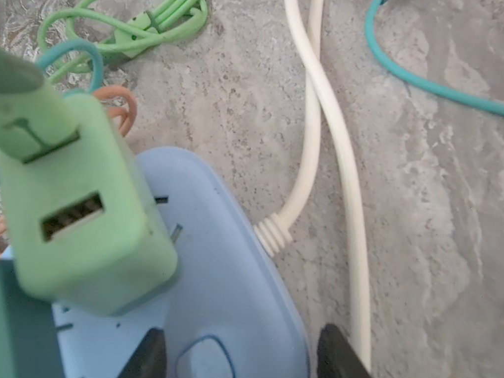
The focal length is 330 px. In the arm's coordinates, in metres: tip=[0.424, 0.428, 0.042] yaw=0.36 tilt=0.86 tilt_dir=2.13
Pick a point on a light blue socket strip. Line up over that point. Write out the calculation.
Light blue socket strip: pixel (245, 267)
Spot straight below the gripper: (230, 345)
Offset right in the image ~ 0.005 m
Offset up in the image ~ 0.019 m
Image right, in the arm's axes = (cos(yaw), sin(yaw)) = (cos(0.36), sin(0.36)) = (0.936, 0.352)
Image up, in the arm's axes = (-sin(yaw), cos(yaw)) = (-0.352, 0.936)
Move = offset right * image right + offset up * image up = 0.005 * (0.936, 0.352) + 0.019 * (-0.352, 0.936) = (-0.002, 0.020) m
New position = tip + move = (0.424, 0.428) + (-0.002, 0.020) = (0.422, 0.448) m
Distance to move = sqrt((-0.002)**2 + 0.020**2) = 0.02010 m
Lined up already (within 0.02 m)? 0.02010 >= 0.02, so no
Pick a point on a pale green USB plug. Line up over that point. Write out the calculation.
Pale green USB plug: pixel (22, 119)
Spot straight below the gripper: (230, 345)
Offset right in the image ~ -0.023 m
Offset up in the image ~ 0.040 m
Image right, in the arm's axes = (cos(yaw), sin(yaw)) = (cos(0.36), sin(0.36)) = (0.936, 0.352)
Image up, in the arm's axes = (-sin(yaw), cos(yaw)) = (-0.352, 0.936)
Move = offset right * image right + offset up * image up = -0.023 * (0.936, 0.352) + 0.040 * (-0.352, 0.936) = (-0.036, 0.029) m
New position = tip + move = (0.424, 0.428) + (-0.036, 0.029) = (0.388, 0.457) m
Distance to move = sqrt((-0.036)**2 + 0.029**2) = 0.046 m
Lined up already (within 0.02 m)? 0.046 >= 0.02, so no
